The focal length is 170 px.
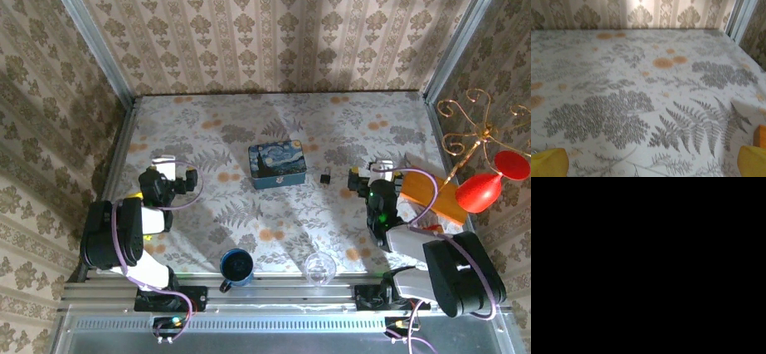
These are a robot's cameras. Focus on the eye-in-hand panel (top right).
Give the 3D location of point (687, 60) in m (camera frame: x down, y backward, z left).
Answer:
(-0.061, -0.372, -0.085)

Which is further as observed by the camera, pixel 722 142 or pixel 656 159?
pixel 722 142

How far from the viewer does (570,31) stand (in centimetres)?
44.9

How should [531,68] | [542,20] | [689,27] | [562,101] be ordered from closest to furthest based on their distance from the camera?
[562,101]
[531,68]
[542,20]
[689,27]

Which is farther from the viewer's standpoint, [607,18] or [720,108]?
[607,18]

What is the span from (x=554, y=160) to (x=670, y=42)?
393 millimetres

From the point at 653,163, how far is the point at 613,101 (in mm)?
115

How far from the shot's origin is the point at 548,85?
11.45 inches

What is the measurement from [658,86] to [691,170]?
0.149 meters

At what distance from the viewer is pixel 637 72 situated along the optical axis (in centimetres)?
33.1

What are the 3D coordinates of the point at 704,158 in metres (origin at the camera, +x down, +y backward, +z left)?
(0.085, -0.206, -0.069)

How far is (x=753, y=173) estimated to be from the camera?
0.080 meters

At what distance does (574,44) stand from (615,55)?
110 millimetres

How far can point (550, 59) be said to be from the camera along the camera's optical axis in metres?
0.350

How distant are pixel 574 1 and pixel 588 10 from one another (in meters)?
0.037

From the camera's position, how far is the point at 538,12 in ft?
1.429

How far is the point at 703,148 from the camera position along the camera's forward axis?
0.705ft

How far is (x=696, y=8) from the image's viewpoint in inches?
18.91

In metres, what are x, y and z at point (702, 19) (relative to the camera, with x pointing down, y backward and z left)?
(-0.202, -0.504, -0.161)

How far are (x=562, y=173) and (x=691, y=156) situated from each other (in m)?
0.159

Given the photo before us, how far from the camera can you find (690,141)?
22.3 cm

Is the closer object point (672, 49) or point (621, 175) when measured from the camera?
point (621, 175)

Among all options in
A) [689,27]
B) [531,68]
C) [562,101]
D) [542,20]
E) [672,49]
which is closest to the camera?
[562,101]
